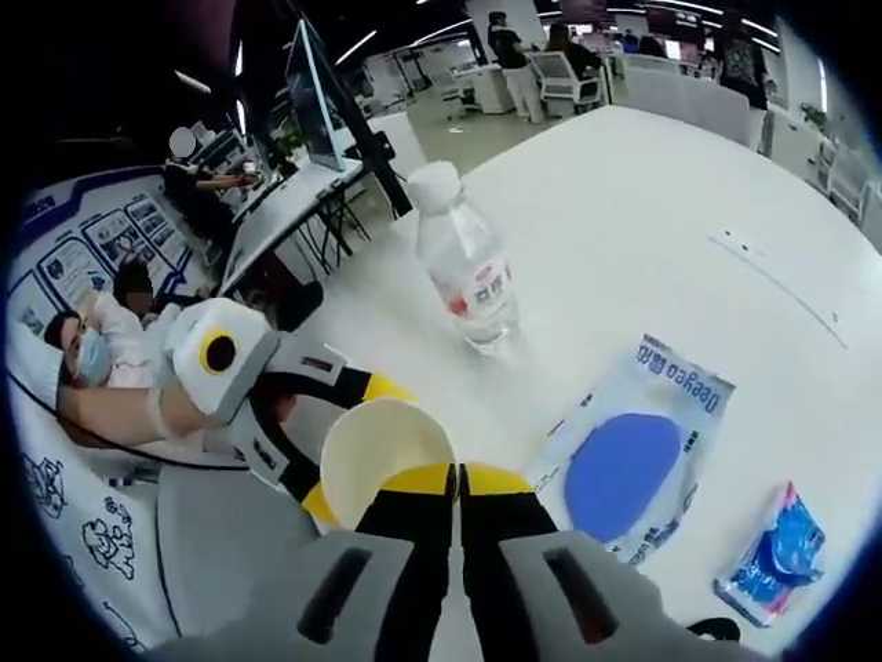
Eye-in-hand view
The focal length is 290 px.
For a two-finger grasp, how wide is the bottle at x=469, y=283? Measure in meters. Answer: 0.055
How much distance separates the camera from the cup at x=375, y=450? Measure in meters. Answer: 0.138
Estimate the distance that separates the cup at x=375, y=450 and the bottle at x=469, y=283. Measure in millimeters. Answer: 120
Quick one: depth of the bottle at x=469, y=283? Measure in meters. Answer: 0.193
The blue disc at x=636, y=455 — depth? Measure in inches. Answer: 6.7
